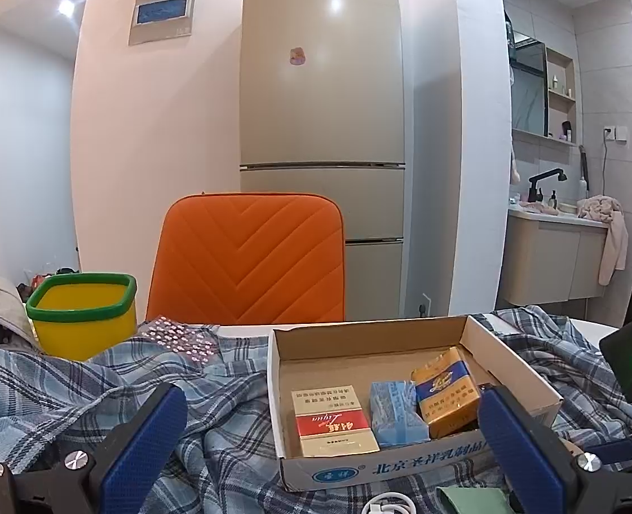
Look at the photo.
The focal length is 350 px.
### Check: the surface at column 427, row 312 nearer than 300 cm to camera?
A. No B. Yes
B.

### Check: the surface at column 430, row 236 nearer than 200 cm to camera?
A. No B. Yes
B.

### Check: the surface at column 348, row 96 nearer than 200 cm to camera?
A. No B. Yes
B.

### Check: the surface at column 319, row 19 nearer than 40 cm to camera?
A. Yes B. No
B.

### Check: the surface at column 426, row 86 nearer than 300 cm to camera?
A. Yes B. No
A.

